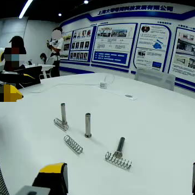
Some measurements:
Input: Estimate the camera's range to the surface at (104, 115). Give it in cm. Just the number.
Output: 37.0
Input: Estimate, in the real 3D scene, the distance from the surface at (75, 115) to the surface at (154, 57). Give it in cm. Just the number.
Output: 214.5
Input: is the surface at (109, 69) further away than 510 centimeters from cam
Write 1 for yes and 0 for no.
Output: 0
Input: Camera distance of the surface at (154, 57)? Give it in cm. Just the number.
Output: 195.5
